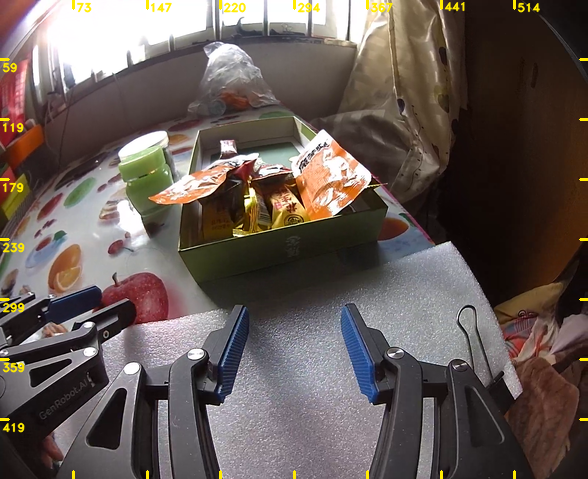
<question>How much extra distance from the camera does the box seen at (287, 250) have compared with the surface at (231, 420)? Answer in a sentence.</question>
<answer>Depth-wise, the box seen at (287, 250) exceeds the surface at (231, 420) by 6.3 cm.</answer>
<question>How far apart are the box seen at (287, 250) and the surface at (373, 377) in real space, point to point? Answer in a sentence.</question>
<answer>The box seen at (287, 250) and the surface at (373, 377) sit about 10.4 cm from each other.</answer>
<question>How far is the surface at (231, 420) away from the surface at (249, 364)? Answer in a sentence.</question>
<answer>As the crow flies, the surface at (231, 420) to the surface at (249, 364) is 3.6 cm.</answer>
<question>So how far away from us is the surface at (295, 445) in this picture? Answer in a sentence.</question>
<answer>The distance between the lens and the surface at (295, 445) is 8.4 cm.</answer>
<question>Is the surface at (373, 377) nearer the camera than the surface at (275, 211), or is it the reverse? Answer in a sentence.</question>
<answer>Of the surface at (373, 377) and the surface at (275, 211), the lower depth value goes to the surface at (373, 377).</answer>
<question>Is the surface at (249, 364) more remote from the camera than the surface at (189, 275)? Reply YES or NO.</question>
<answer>NO</answer>
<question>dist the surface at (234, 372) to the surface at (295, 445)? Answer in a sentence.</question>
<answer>A string stretched from the surface at (234, 372) to the surface at (295, 445) would measure 5.6 cm.</answer>
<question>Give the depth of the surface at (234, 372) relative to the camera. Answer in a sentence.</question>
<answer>The distance between the lens and the surface at (234, 372) is 8.1 cm.</answer>
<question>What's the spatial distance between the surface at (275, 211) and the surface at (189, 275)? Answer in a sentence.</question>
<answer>From the surface at (275, 211) to the surface at (189, 275) it is 8.4 cm.</answer>
